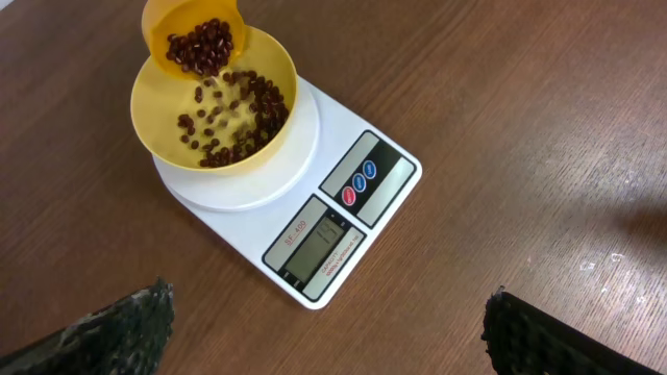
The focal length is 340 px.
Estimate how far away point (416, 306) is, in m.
0.273
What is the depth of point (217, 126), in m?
0.279
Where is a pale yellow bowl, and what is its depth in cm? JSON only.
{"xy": [146, 115], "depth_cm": 24.6}
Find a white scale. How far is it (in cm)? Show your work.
Position in the image: (410, 170)
Opposite edges: (230, 243), (343, 107)
Span in pixels = √((343 − 230)² + (243 − 107)²) = 177 px
Actual span ≈ 15.0 cm
Depth = focal length × actual span / span in pixels = 340 × 15.0 / 177 = 28.8 cm
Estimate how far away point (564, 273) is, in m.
0.276
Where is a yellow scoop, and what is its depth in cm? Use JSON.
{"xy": [198, 30], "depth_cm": 22.0}
